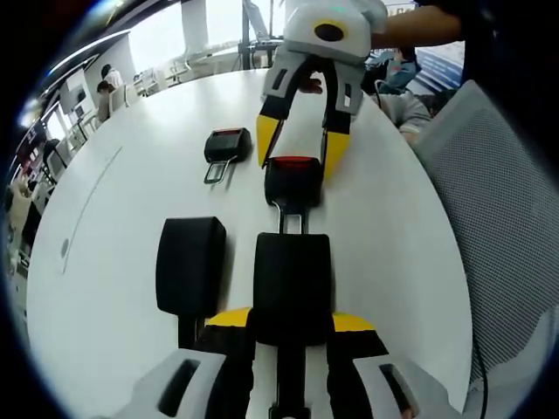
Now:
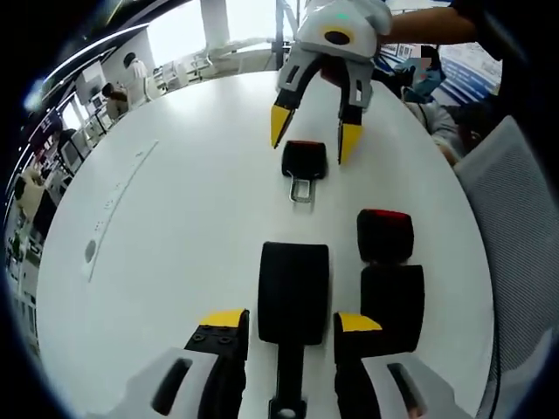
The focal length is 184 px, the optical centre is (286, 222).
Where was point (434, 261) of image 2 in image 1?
[375, 234]
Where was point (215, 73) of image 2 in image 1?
[193, 78]
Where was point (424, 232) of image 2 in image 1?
[360, 202]
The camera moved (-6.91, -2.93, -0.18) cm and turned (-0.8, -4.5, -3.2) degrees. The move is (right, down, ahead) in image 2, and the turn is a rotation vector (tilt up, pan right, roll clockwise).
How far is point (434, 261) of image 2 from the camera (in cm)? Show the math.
Same point in image 1: (375, 234)
Lens distortion: too large to triangulate
Depth ~ 15.1 cm
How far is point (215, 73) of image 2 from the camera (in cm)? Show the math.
Same point in image 1: (193, 78)
Lens distortion: too large to triangulate
Depth ~ 262.6 cm
